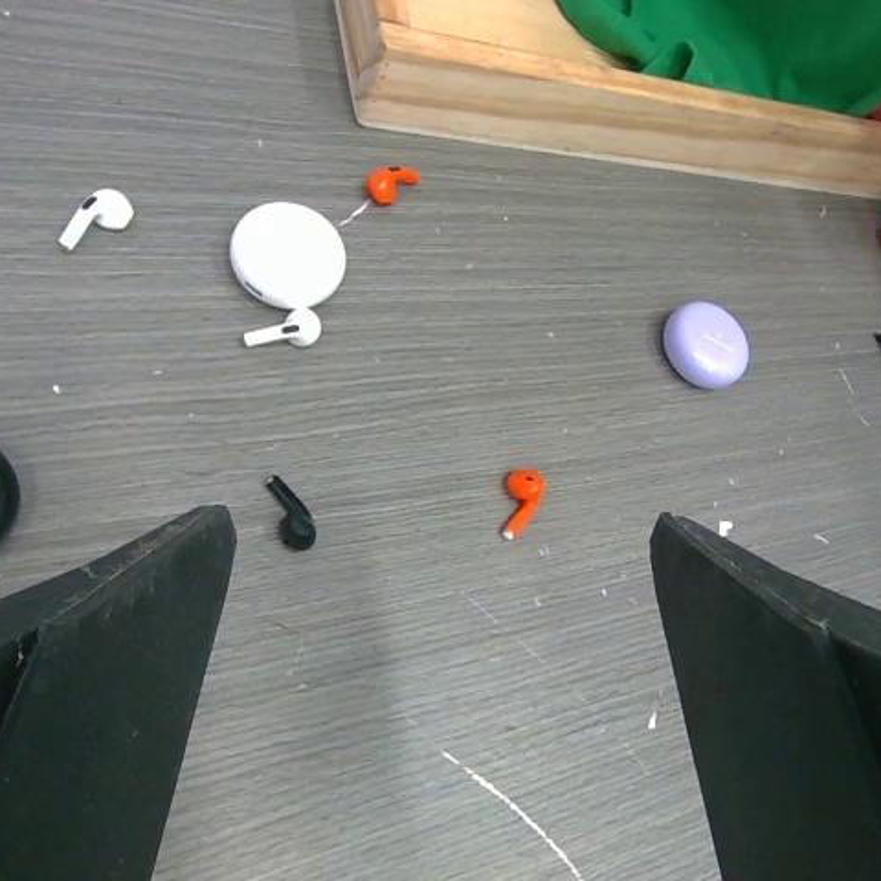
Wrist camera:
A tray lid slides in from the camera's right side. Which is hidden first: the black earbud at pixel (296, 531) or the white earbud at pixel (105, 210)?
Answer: the black earbud
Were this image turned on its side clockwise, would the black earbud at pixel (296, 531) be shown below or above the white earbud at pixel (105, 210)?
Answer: below
